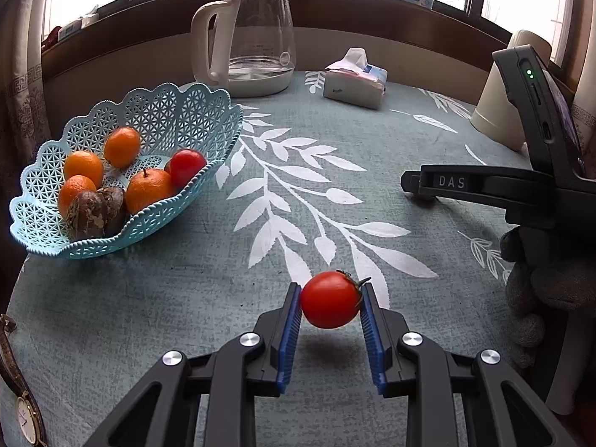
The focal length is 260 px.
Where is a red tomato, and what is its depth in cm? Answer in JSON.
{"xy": [330, 299], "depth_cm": 10.7}
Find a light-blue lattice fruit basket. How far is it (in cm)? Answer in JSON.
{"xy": [171, 118], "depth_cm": 21.6}
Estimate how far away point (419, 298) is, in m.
0.156
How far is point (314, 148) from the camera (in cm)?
25.8
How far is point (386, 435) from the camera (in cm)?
9.2
